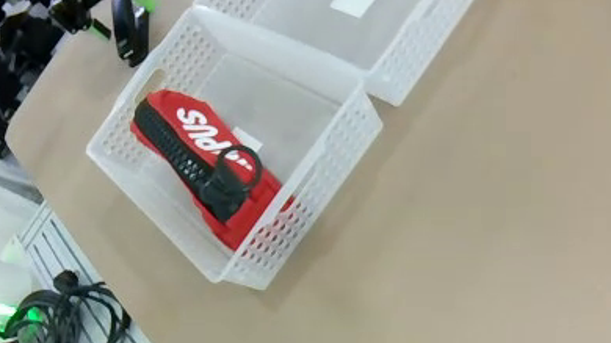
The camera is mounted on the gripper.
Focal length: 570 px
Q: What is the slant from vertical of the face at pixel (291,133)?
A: ~89 deg.
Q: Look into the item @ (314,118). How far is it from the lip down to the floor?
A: ~0.073 meters.
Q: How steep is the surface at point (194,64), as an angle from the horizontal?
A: ~80 deg.
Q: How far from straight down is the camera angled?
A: ~40 deg.
